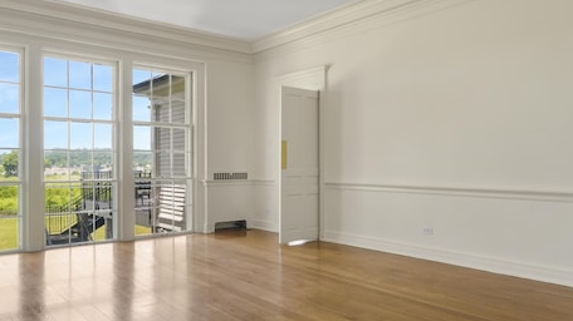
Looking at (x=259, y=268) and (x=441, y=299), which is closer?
(x=441, y=299)

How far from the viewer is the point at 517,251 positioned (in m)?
4.49

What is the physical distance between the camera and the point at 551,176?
4.27 metres

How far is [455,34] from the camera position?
5079mm

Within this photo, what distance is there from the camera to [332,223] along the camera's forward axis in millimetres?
6490

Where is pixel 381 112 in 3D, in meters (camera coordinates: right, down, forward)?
(1.26, -0.64, 5.87)

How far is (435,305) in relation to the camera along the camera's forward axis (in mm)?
3548

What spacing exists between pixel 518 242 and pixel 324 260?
6.83 feet

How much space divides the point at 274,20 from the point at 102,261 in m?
4.11

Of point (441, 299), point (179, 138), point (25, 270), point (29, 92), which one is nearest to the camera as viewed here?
point (441, 299)

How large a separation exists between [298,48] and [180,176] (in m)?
2.90

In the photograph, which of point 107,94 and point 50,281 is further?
point 107,94

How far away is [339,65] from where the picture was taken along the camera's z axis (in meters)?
6.42

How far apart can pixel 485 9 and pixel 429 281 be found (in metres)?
2.97

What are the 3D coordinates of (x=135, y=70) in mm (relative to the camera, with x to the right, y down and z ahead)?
(-2395, -1418, 6972)

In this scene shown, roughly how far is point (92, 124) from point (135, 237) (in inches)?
71.7

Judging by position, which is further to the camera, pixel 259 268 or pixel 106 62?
pixel 106 62

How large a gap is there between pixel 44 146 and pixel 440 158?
522 centimetres

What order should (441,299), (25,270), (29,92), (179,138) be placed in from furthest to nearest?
1. (179,138)
2. (29,92)
3. (25,270)
4. (441,299)

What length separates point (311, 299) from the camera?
3717 millimetres

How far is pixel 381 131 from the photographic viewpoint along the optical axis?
5851mm

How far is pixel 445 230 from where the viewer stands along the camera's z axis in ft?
16.8

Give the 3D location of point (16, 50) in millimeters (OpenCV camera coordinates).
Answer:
(-3616, -1472, 5915)
